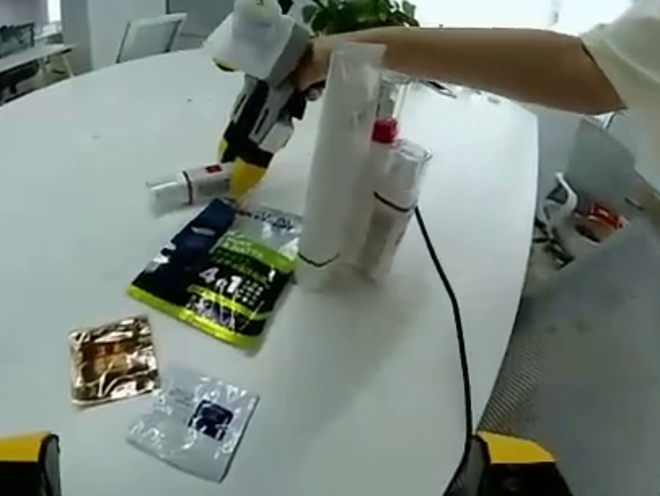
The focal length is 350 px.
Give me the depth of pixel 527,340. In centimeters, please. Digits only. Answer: 28.5
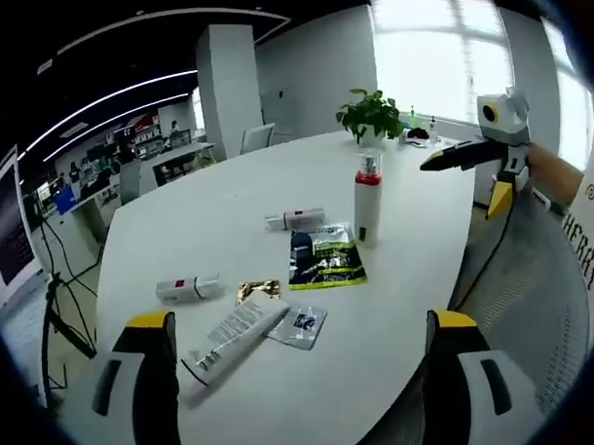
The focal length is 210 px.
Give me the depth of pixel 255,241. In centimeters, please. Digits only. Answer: 40.4
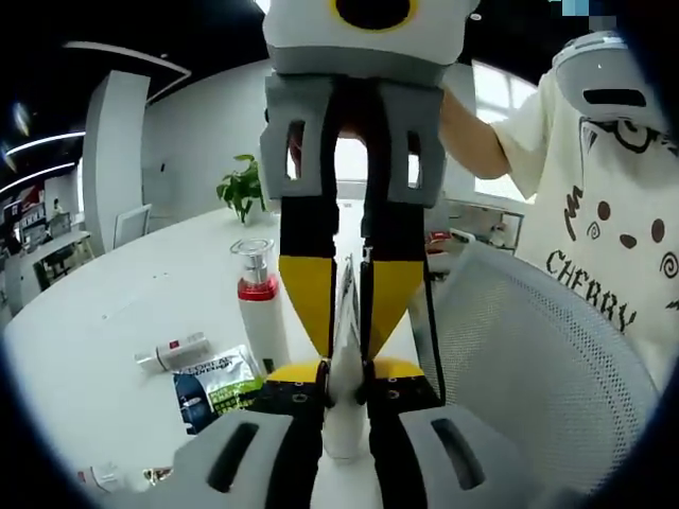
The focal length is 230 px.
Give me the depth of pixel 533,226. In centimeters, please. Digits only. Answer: 195.2
